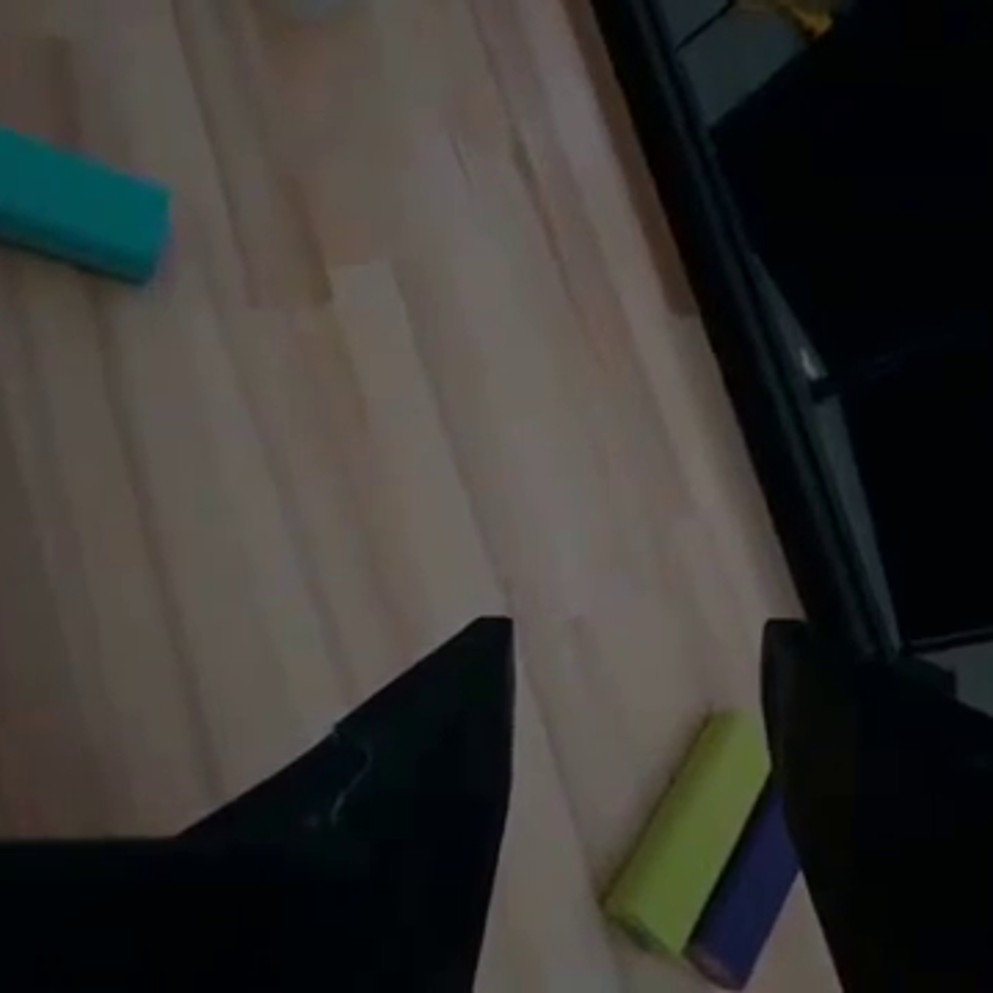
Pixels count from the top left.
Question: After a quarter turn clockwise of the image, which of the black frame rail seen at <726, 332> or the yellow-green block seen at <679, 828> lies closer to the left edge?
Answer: The yellow-green block

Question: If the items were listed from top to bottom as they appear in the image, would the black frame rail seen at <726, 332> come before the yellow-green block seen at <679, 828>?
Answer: Yes

